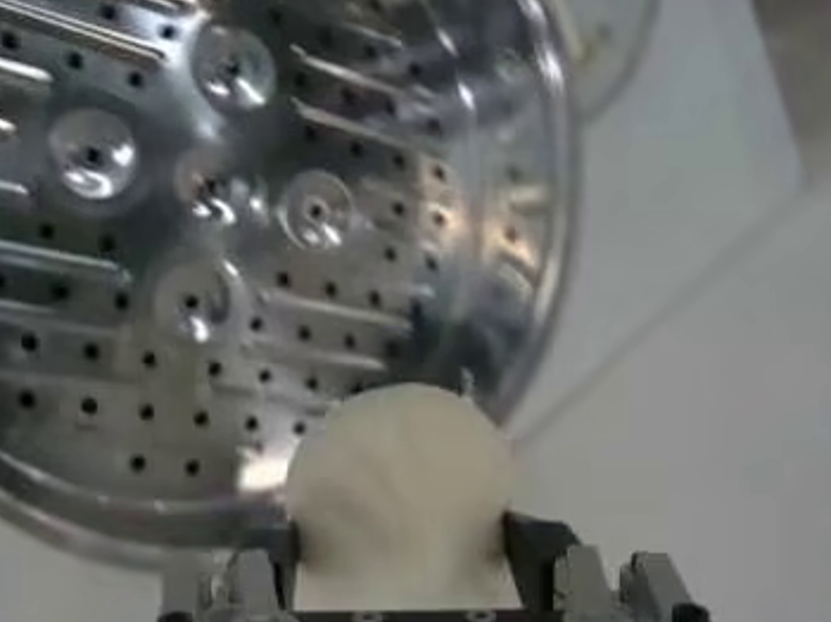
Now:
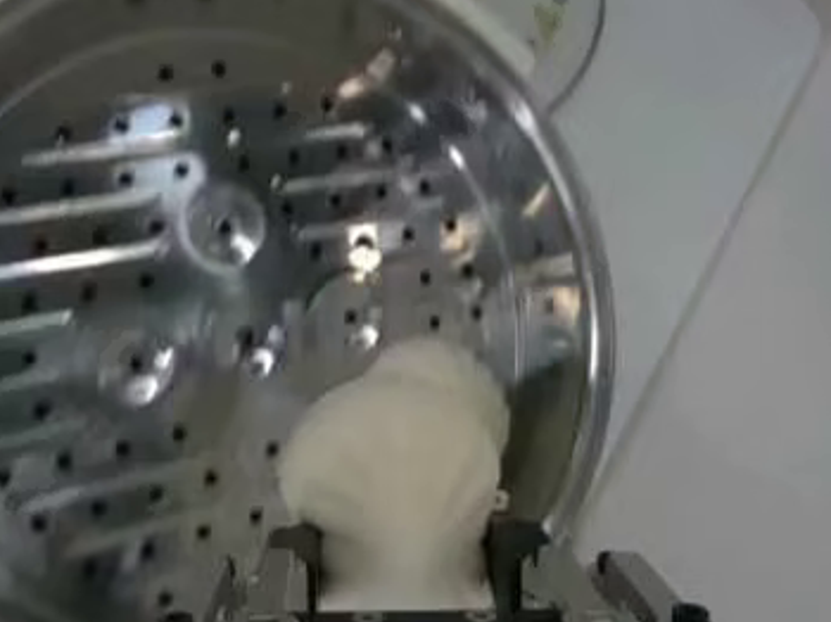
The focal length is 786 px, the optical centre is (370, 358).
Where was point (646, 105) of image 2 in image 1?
[631, 167]
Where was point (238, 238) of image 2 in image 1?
[244, 85]
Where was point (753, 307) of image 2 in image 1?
[653, 382]
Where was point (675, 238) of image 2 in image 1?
[609, 296]
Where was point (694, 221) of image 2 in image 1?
[630, 289]
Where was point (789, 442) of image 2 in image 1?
[644, 503]
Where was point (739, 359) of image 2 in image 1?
[625, 421]
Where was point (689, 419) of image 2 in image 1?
[561, 457]
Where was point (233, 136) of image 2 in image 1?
out of view
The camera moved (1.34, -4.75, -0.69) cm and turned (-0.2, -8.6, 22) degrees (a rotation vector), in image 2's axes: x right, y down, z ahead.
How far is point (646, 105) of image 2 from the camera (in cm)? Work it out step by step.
Same point in image 1: (631, 167)
Lens distortion: small
With the camera's turn undone = (631, 167) rotated by (0.2, 8.6, -22) degrees = (668, 42)
Parallax in y = 42 − 105 = -63 px
Pixels from centre = 42 − 358 = -316 px
Depth = (focal length × move down − pixels from centre × move ahead) / parallax = (786 × (-4.75) − (-316) × (-0.69)) / (-63) = (-3733.5 − 218.04) / (-63) = -3951.54 / (-63) = 62.7 cm
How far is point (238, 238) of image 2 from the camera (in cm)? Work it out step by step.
Same point in image 1: (244, 85)
Lens distortion: small
With the camera's turn undone = (244, 85) rotated by (0.2, 8.6, -22) degrees = (269, 132)
Parallax in y = 132 − 238 = -106 px
Pixels from centre = 132 − 358 = -226 px
Depth = (focal length × move down − pixels from centre × move ahead) / parallax = (786 × (-4.75) − (-226) × (-0.69)) / (-106) = (-3733.5 − 155.94) / (-106) = -3889.44 / (-106) = 36.7 cm
